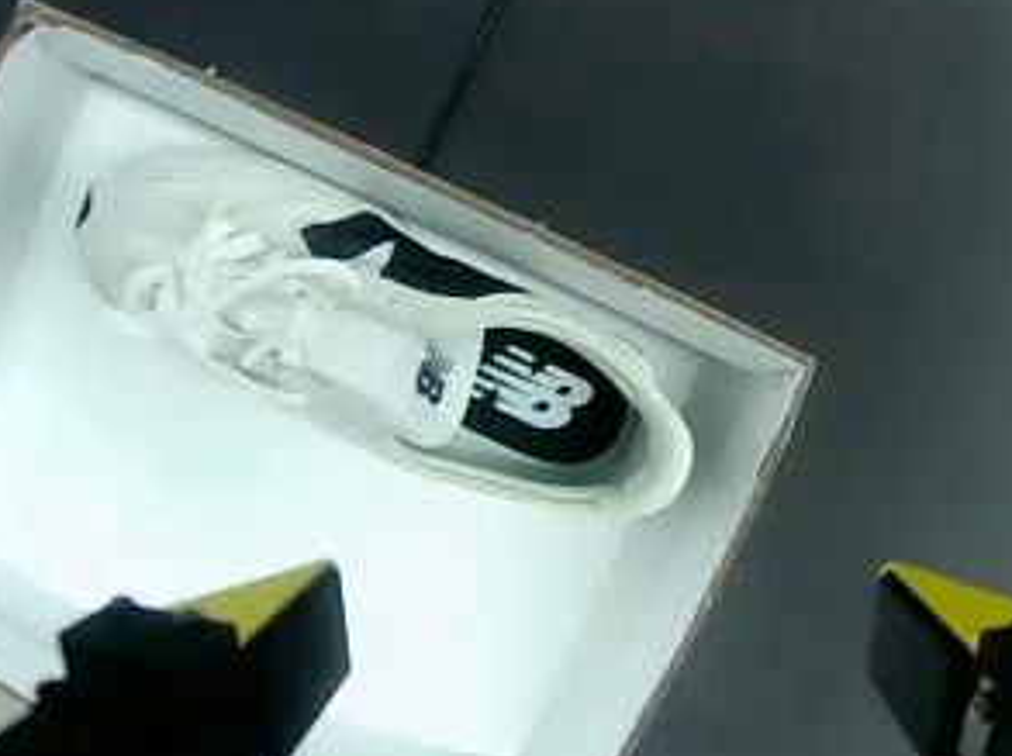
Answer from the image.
<question>The shoe seen at (267, 270) — how wide is it in reality? A rough figure will do.</question>
<answer>83 mm</answer>
<question>Please identify which of the shoe seen at (267, 270) and the white shoebox seen at (70, 467) is nearest the camera.</question>
<answer>the shoe</answer>
<question>How far is the shoe seen at (267, 270) away from the white shoebox seen at (70, 467)? A rough figure will do.</question>
<answer>190 mm</answer>
